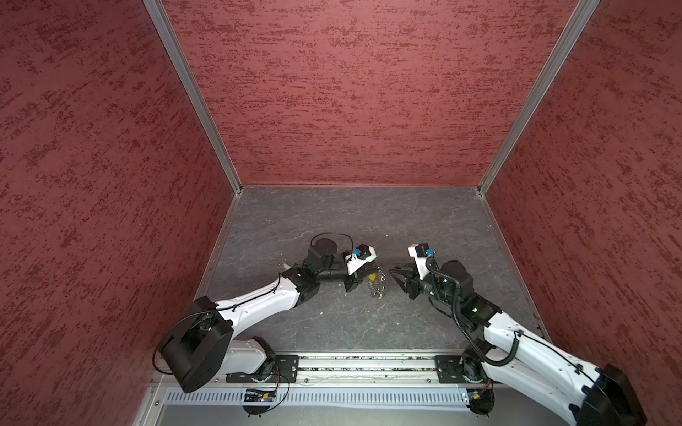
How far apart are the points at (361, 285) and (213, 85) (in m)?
0.88
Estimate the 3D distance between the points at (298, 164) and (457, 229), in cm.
75.3
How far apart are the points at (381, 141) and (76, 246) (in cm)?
95.2
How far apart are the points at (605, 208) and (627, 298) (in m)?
0.22
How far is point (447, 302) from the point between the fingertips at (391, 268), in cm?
18.5
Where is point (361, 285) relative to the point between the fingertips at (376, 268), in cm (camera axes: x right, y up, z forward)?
-3.6, -9.5, 15.6
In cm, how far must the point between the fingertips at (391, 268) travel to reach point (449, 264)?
19.2
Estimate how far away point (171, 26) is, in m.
0.77
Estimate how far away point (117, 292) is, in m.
0.62
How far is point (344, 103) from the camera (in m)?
0.94
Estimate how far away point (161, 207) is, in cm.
76.7
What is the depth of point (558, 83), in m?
0.84
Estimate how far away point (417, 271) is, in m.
0.69
